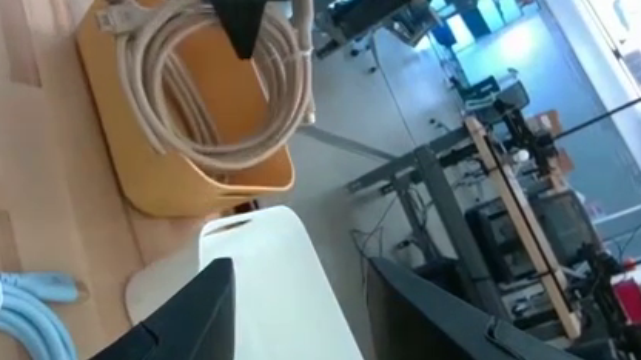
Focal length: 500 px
foreground pick, the beige HDMI coil at (221, 88) vs the surface at (563, 236): the beige HDMI coil at (221, 88)
